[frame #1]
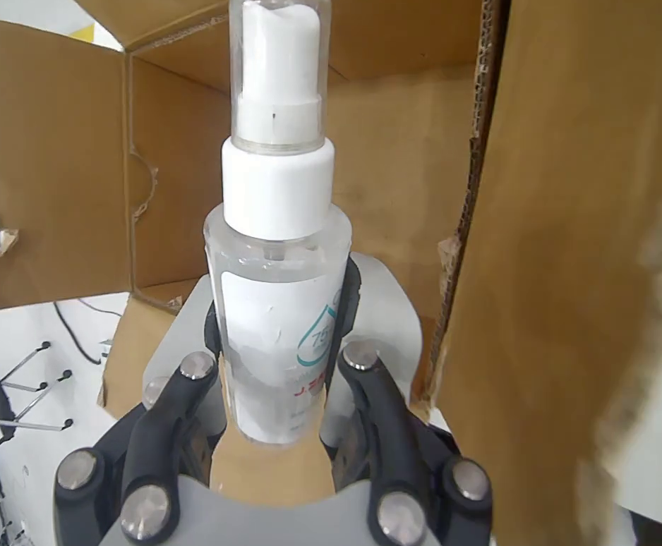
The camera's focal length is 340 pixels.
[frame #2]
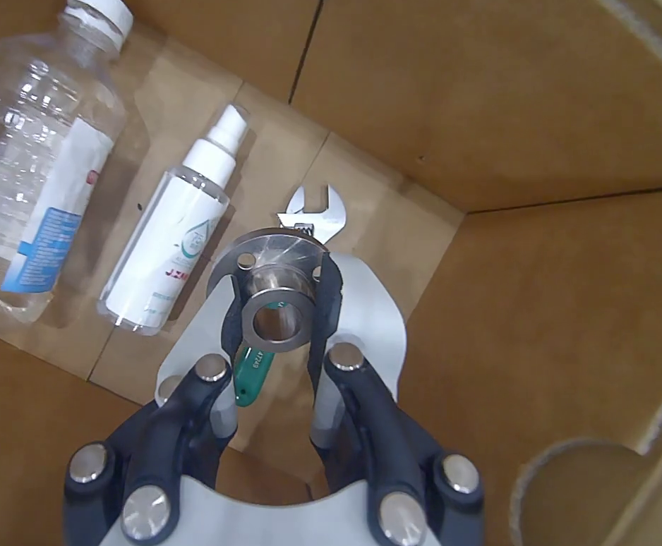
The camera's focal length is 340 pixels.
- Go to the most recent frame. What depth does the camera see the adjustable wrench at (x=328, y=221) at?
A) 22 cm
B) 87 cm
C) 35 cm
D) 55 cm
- A
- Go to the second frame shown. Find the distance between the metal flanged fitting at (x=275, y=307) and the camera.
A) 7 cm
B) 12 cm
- B
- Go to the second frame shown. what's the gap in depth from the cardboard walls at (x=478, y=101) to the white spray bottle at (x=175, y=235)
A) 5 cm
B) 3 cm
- B
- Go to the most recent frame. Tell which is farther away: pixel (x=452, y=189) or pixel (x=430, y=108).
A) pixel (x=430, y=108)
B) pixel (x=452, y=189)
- B
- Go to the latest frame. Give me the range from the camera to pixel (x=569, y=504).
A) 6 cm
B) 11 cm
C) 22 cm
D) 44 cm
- B
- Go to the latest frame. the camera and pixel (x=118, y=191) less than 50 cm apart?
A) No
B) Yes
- B
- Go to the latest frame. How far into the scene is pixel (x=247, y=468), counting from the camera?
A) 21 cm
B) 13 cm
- A
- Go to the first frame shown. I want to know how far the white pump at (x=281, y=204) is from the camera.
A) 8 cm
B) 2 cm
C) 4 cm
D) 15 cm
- A
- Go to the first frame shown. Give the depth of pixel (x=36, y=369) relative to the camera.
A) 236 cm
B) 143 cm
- A
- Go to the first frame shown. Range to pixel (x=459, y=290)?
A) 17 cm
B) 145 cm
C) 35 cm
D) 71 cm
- A
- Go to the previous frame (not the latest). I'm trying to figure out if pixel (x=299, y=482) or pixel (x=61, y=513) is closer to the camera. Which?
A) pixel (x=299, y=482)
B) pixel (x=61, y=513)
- B
